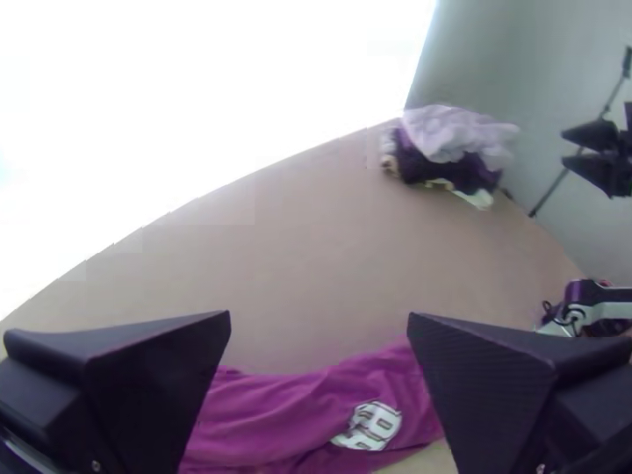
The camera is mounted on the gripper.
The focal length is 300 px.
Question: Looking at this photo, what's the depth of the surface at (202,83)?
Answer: 0.611 metres.

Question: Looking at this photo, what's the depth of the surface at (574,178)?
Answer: 0.908 metres.

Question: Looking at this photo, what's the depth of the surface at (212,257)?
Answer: 0.498 metres.

